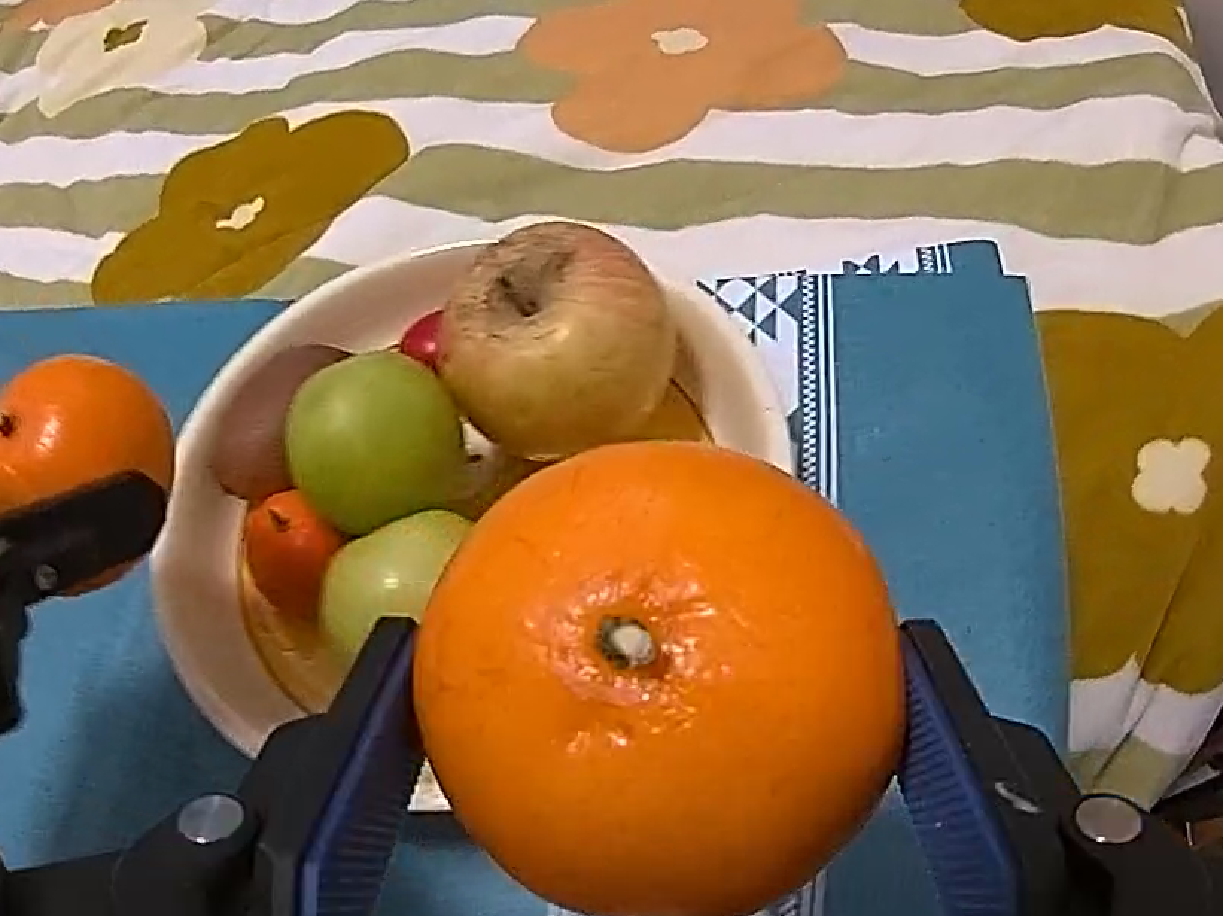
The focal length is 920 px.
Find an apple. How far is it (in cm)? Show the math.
Location: (562, 344)
Edges: (438, 372), (672, 308)
Size in the image = sqrt((672 - 438)**2 + (372 - 308)**2) = 243 px
Actual size ~ 6.9 cm
Distance = focal length * actual size / size in the image = 920 * 6.9 / 243 = 26.1 cm
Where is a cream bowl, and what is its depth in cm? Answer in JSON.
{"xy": [204, 627], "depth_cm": 24.4}
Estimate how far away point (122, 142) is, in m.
0.810
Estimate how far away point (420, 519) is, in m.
0.230
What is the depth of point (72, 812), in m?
0.233
